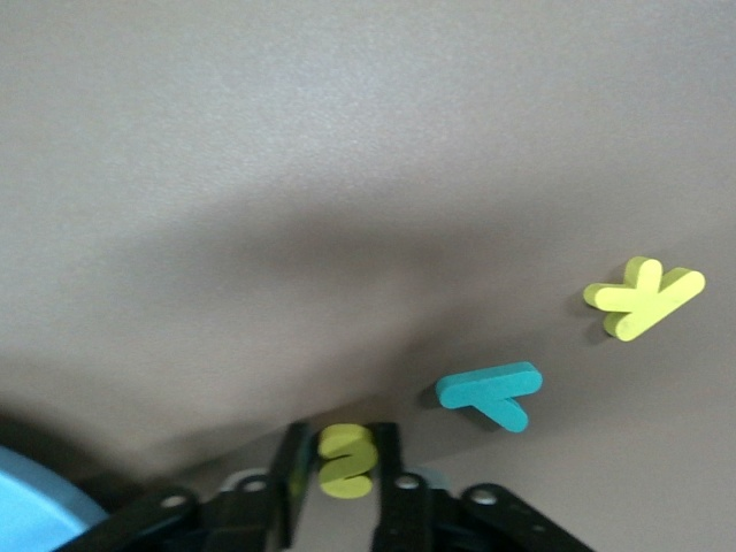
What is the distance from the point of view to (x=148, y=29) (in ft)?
0.414

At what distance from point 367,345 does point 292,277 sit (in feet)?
0.110

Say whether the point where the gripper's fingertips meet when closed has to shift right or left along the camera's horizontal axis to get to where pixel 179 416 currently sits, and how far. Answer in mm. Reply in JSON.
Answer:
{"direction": "left", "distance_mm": 55}

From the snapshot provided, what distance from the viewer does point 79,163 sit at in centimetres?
13.3

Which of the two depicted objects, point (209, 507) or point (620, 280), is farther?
point (620, 280)

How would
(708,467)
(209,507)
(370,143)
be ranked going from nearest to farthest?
(209,507), (370,143), (708,467)

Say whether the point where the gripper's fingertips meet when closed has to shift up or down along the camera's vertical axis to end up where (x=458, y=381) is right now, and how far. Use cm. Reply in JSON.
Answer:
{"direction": "up", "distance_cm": 2.8}

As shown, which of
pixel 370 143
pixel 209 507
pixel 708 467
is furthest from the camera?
pixel 708 467

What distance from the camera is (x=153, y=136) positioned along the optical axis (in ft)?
0.434

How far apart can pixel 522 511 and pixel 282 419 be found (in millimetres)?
83

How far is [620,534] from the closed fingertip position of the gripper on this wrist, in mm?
112

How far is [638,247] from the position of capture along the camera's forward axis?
0.486 feet

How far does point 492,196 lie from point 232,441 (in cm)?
12.0

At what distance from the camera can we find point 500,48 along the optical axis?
0.435ft

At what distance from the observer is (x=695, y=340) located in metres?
0.156

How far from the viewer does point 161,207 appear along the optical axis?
0.137m

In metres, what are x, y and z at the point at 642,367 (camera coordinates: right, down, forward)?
(0.096, 0.031, 0.157)

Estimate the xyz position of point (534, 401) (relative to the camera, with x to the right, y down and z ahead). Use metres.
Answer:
(0.058, 0.043, 0.158)

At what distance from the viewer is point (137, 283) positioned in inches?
5.56

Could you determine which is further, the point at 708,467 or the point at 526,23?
the point at 708,467

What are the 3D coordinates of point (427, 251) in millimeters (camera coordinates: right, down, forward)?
(18, -10, 144)

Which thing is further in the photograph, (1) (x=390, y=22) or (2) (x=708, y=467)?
(2) (x=708, y=467)

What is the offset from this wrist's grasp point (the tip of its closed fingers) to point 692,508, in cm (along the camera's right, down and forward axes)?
(13.4, 2.5, 0.6)

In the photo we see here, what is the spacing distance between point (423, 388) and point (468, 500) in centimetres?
4.9

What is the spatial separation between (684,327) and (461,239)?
3.41 inches

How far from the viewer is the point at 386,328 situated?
149 mm

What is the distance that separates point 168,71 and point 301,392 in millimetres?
108
